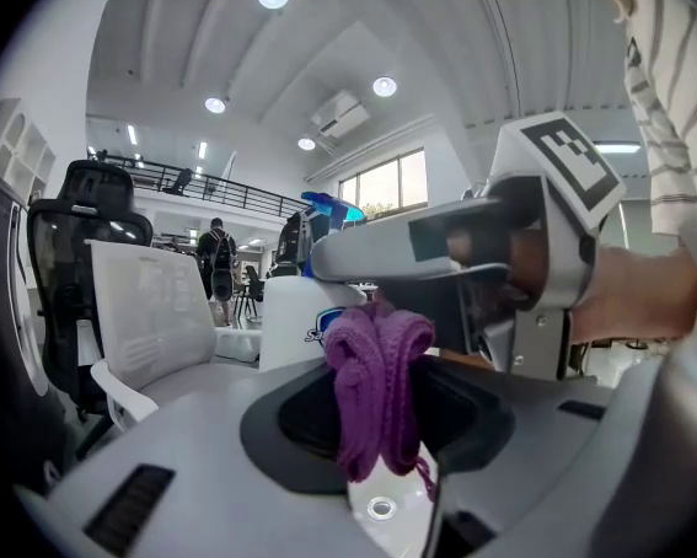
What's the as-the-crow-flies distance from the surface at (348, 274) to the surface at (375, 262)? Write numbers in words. Sixteen millimetres.
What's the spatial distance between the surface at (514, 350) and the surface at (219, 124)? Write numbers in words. Seven thousand one hundred eighteen millimetres.
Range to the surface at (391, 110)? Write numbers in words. Three thousand seven hundred two millimetres.
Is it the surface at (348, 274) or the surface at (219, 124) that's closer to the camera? The surface at (348, 274).
